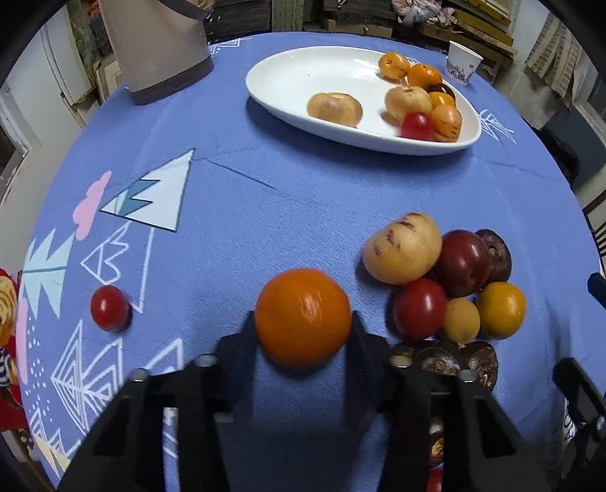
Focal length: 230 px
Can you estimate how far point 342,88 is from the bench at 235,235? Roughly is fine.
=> Approx. 0.22 metres
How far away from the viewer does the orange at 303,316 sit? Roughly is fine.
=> Approx. 0.09 metres
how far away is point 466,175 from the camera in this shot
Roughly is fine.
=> Approx. 0.17 metres
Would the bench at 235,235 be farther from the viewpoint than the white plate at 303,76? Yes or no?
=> No
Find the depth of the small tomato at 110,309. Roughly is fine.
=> Approx. 0.11 metres
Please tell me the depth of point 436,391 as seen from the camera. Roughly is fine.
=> Approx. 0.06 metres
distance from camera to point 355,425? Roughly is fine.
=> Approx. 0.10 metres
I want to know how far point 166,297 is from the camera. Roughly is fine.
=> Approx. 0.13 metres
